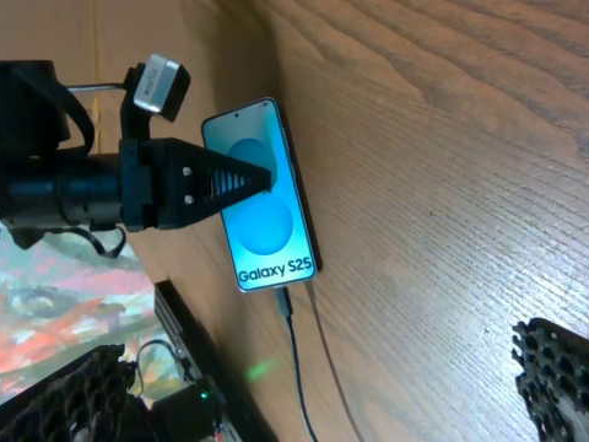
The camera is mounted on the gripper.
The estimated depth of point x=398, y=404 from the camera is 0.270 metres.
The distance between the lens and point x=486, y=79 is 0.185 metres.
Of point x=96, y=334 and point x=427, y=278, the more distant from the viewpoint is point x=96, y=334.
